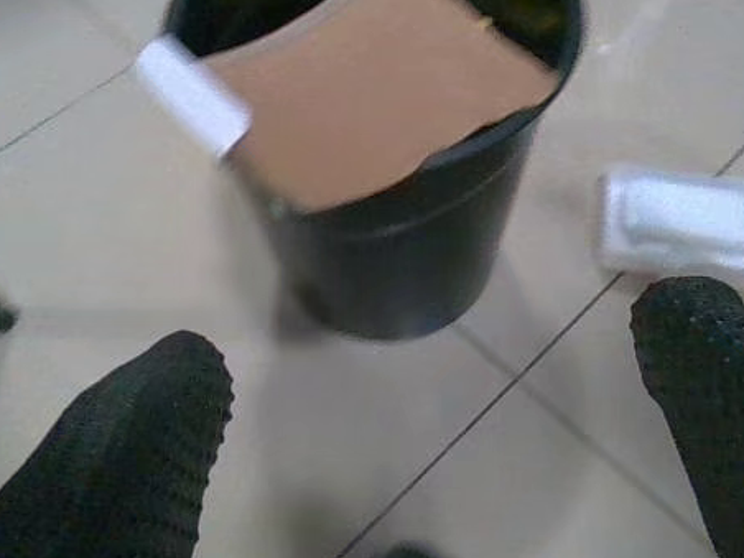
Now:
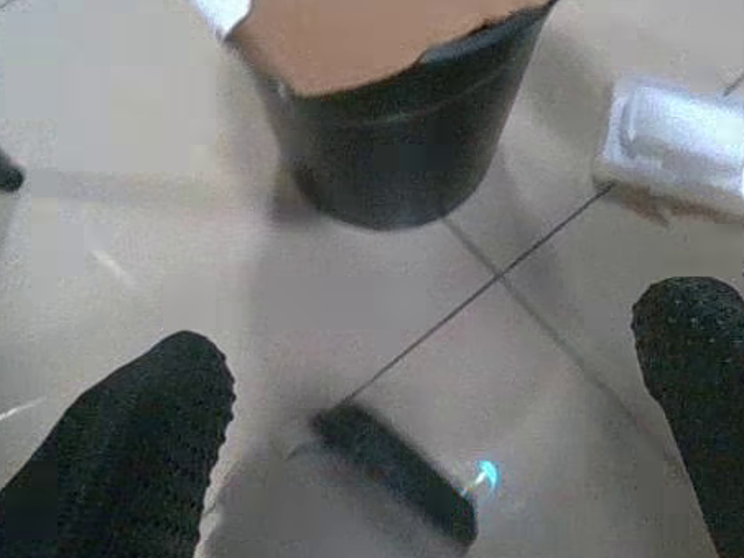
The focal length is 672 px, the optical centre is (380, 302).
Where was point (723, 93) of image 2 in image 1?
[716, 175]
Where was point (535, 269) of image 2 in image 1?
[553, 368]
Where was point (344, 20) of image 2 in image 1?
[343, 133]
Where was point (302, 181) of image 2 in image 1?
[305, 300]
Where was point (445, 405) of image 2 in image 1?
[475, 524]
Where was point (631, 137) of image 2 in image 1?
[631, 226]
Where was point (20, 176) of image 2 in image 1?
[12, 317]
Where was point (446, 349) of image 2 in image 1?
[470, 462]
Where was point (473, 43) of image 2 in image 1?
[473, 145]
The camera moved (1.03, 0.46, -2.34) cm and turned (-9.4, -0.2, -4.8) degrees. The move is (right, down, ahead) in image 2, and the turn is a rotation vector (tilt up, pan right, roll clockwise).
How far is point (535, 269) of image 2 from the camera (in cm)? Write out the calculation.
In image 1: (553, 368)
Lens distortion: small
Corrected for the turn = (553, 368) rotated by (9.4, 0.2, 4.8) degrees = (553, 272)
Disparity in x = 553 − 535 = 18 px
Pixels from centre = 553 − 380 = 173 px
Depth = (focal length × move right − pixels from centre × move ahead) / disparity = (672 × 1.03 − 173 × (-2.34)) / 18 = (692.16 − (-404.82)) / 18 = 1096.98 / 18 = 60.9 cm
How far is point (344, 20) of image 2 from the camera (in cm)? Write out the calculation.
In image 1: (343, 133)
Lens distortion: small
Corrected for the turn = (343, 133) rotated by (9.4, 0.2, 4.8) degrees = (363, 7)
Disparity in x = 363 − 344 = 19 px
Pixels from centre = 363 − 380 = -17 px
Depth = (focal length × move right − pixels from centre × move ahead) / disparity = (672 × 1.03 − (-17) × (-2.34)) / 19 = (692.16 − 39.78) / 19 = 652.38 / 19 = 34.3 cm
